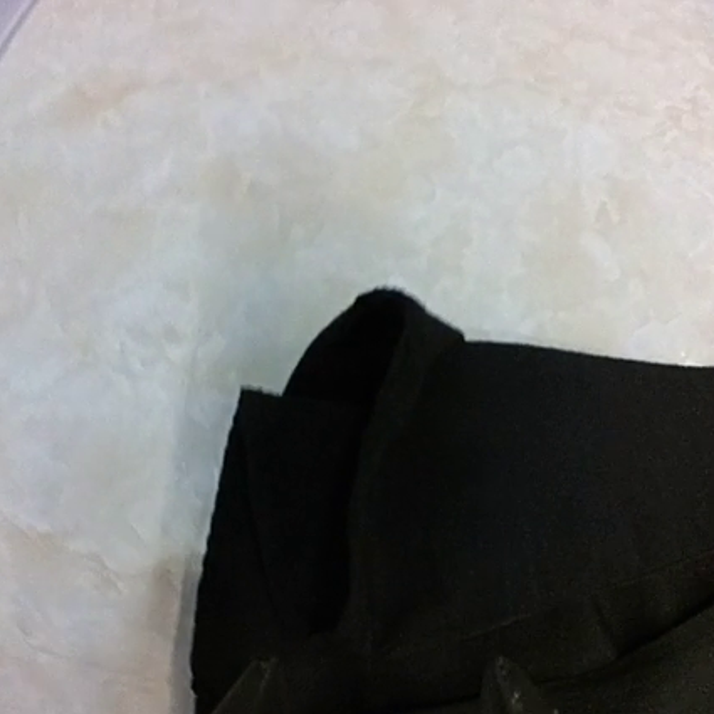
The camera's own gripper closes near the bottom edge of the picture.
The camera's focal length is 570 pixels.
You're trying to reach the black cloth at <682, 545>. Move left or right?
Right
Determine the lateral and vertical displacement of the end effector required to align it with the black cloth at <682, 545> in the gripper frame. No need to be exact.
Right: 12 cm, down: 5 cm
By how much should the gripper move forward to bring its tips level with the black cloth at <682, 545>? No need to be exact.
Approx. 9 cm
